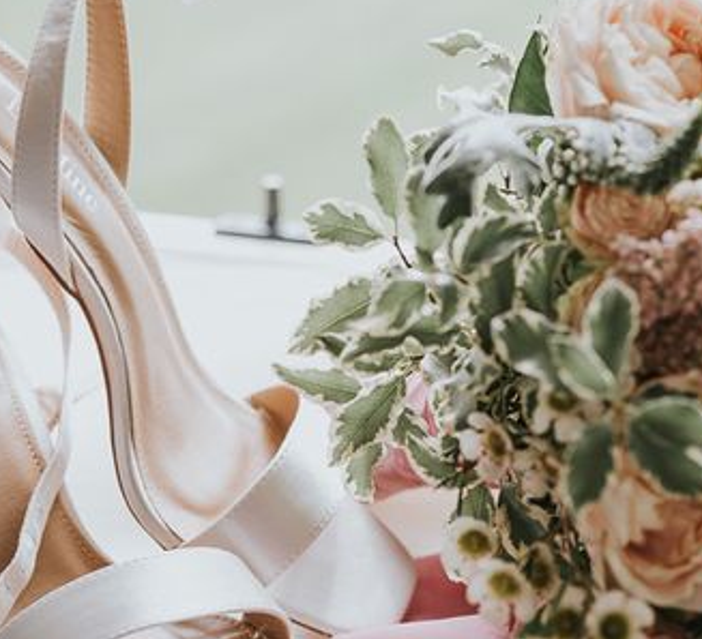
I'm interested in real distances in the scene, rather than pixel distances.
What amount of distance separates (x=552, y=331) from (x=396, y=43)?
1.70 metres

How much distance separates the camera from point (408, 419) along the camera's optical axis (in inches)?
36.2

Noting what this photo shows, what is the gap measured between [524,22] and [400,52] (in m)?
0.21

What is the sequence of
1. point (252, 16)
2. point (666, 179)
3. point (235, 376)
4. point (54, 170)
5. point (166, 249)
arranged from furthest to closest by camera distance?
point (252, 16)
point (166, 249)
point (235, 376)
point (54, 170)
point (666, 179)

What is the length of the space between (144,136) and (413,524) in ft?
4.76

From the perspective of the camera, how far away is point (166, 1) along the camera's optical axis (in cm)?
263

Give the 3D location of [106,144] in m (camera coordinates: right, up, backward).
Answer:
(-0.15, 0.11, -1.14)

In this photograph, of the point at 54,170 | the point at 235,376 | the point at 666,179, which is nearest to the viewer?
the point at 666,179

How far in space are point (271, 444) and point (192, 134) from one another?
4.43ft

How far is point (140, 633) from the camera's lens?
0.97m

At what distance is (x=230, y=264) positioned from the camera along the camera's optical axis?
1412 millimetres

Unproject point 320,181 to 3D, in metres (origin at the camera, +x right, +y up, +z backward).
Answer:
(-0.04, 0.19, -2.46)

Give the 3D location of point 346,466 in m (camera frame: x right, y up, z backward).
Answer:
(0.00, -0.08, -0.98)

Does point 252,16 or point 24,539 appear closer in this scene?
point 24,539

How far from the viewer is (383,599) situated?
1.00 m

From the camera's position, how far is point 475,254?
0.78m

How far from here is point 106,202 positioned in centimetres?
111

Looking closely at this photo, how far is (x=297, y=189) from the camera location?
2.48 metres

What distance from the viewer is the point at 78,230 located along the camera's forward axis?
1.10m

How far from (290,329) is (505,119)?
0.52 m

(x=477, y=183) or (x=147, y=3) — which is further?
(x=147, y=3)

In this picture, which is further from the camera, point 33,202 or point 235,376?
point 235,376

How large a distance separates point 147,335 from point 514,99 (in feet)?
1.15
